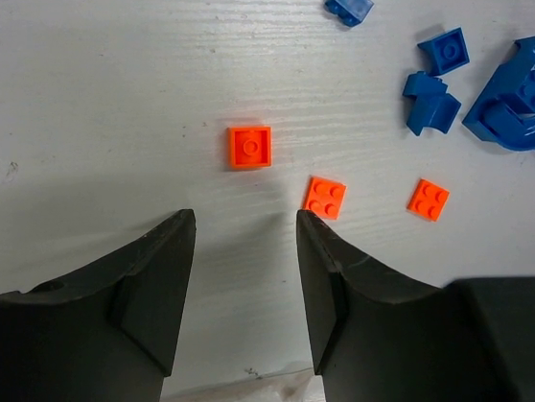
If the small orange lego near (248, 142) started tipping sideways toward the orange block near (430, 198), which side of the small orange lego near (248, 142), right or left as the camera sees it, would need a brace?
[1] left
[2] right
[2]
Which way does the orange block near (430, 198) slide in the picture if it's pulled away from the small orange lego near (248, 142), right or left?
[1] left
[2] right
[2]
